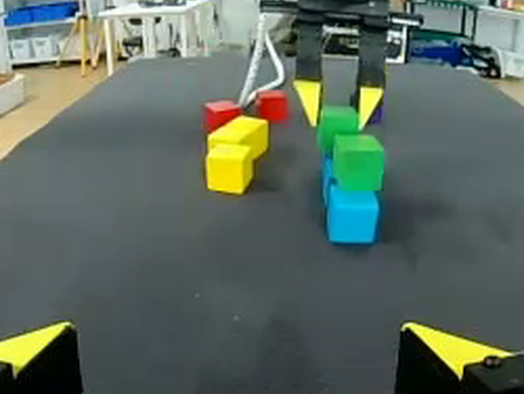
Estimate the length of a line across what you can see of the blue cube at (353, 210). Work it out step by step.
Actual size: about 3.5 cm
Opposite edges: (353, 191), (353, 244)
Size in the image = 244 - 191 = 53 px
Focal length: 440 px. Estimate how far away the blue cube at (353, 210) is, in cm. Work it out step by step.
Distance from the camera = focal length * actual size / size in the image = 440 * 3.5 / 53 = 29.1 cm
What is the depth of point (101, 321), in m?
0.225
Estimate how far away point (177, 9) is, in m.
2.245
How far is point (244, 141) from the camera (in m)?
0.389
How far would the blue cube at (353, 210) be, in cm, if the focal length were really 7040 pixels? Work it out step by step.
Distance from the camera = focal length * actual size / size in the image = 7040 * 3.5 / 53 = 464.9 cm
